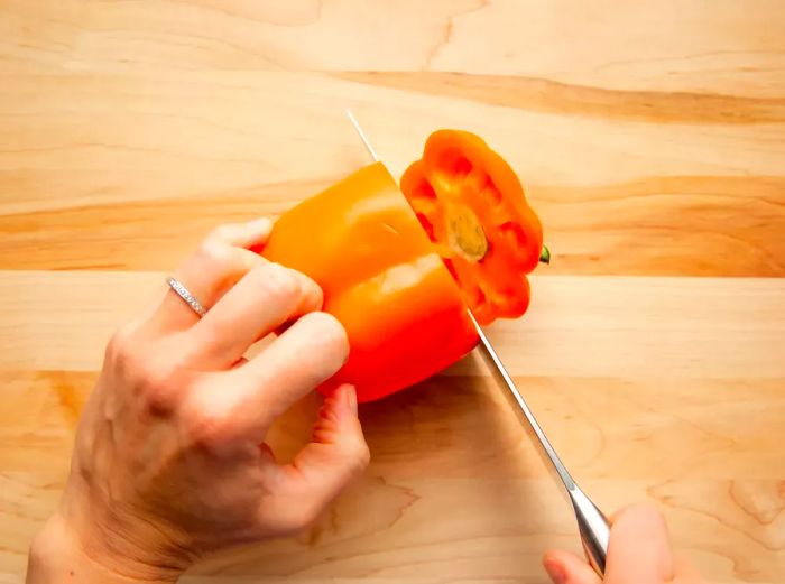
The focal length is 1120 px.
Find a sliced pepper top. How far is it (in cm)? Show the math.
Position in the image: (477, 222)
Edges: (436, 132), (517, 316)
Span in pixels = sqrt((517 - 436)**2 + (316 - 132)**2) = 201 px
True span ~ 7.5 cm
Distance from the camera = focal length * true span / span in pixels = 1120 * 7.5 / 201 = 41.8 cm
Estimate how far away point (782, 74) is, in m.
0.487
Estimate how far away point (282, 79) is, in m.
0.480
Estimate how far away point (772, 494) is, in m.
0.460
